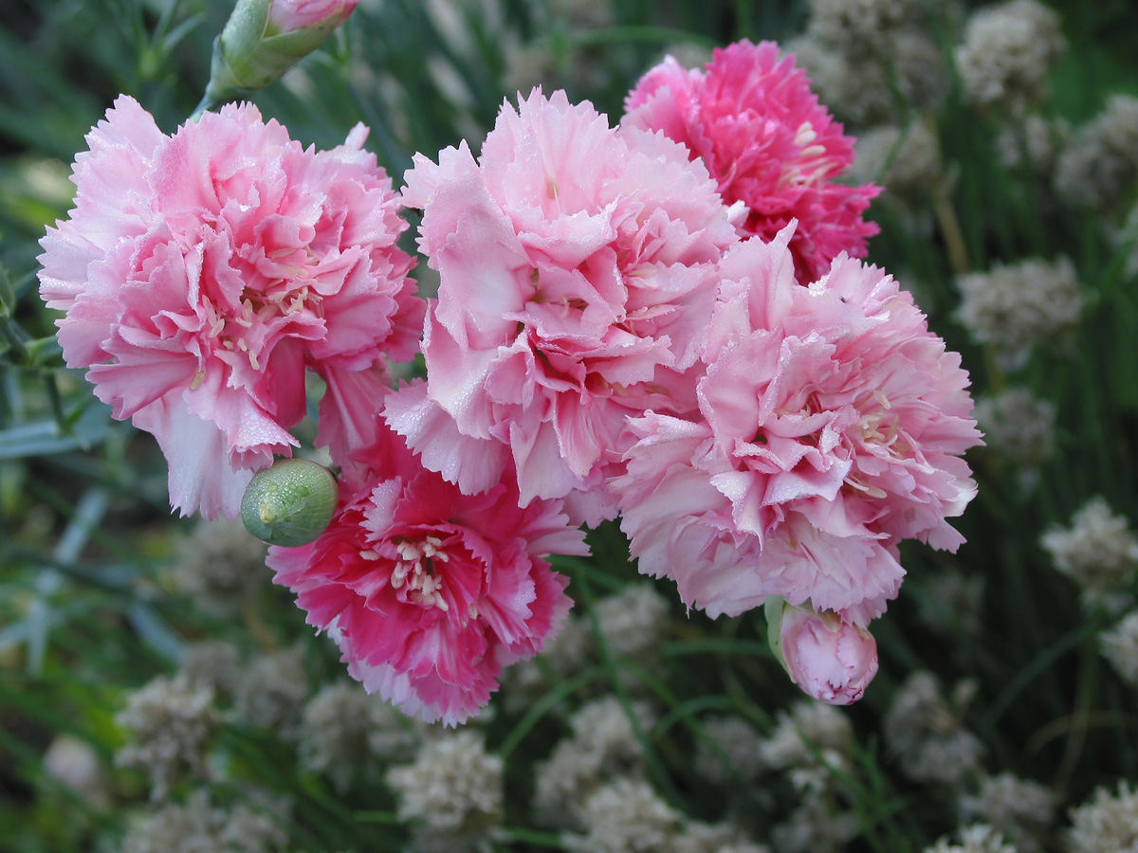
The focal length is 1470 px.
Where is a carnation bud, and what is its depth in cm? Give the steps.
Pixel: (821, 652)
Edge pixels: (766, 608), (866, 686)
Size in the image = √((866 − 766)² + (686 − 608)²) = 127 px
True size ≈ 1.7 cm
Depth = focal length × true size / size in the image = 1470 × 1.7 / 127 = 19.7 cm
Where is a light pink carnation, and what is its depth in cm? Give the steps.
Pixel: (558, 298)
Edge pixels: (523, 502), (605, 120)
Size in the image = √((605 − 523)² + (502 − 120)²) = 391 px
True size ≈ 5.2 cm
Depth = focal length × true size / size in the image = 1470 × 5.2 / 391 = 19.5 cm
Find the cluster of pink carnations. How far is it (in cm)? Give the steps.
Pixel: (533, 363)
Edge pixels: (41, 281), (977, 438)
Size in the image = √((977 − 41)² + (438 − 281)²) = 949 px
True size ≈ 12.8 cm
Depth = focal length × true size / size in the image = 1470 × 12.8 / 949 = 19.8 cm
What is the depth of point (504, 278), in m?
0.195
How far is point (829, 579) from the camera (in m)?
0.195
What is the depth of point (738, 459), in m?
0.195
